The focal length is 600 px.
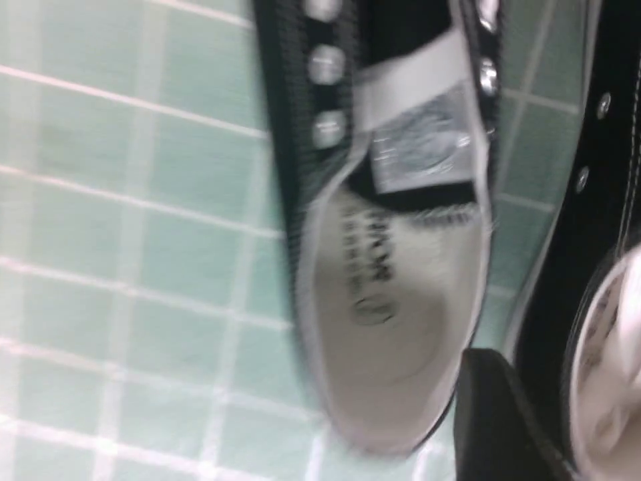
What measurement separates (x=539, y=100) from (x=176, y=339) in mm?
181

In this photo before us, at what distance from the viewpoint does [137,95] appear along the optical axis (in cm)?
24.4

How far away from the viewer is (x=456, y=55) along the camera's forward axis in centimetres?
15.4

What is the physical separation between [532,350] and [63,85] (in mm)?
207

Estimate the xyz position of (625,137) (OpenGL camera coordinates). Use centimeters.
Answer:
(9.0, 3.0, -17.5)

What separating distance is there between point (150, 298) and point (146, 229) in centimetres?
3.0

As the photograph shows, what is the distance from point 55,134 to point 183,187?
0.06m

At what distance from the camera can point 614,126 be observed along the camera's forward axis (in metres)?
0.18

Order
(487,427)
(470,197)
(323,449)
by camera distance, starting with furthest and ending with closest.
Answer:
(323,449)
(470,197)
(487,427)

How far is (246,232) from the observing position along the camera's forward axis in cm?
25.4

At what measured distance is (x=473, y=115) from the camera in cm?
15.5

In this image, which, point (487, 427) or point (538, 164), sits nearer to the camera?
point (487, 427)

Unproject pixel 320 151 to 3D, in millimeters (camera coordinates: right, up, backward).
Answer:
(0, 24, -165)

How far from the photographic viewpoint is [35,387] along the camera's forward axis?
276 mm

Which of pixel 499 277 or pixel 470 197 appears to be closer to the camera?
pixel 470 197

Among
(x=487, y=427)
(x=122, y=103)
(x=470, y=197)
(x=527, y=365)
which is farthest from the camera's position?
(x=122, y=103)

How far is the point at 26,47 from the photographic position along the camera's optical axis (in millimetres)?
243

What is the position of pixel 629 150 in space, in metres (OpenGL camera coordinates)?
(0.090, 0.026, -0.173)

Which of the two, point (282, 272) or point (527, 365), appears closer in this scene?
point (527, 365)

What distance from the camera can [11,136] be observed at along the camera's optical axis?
0.25m

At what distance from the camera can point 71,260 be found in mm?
262

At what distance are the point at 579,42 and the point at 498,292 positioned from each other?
0.10 meters
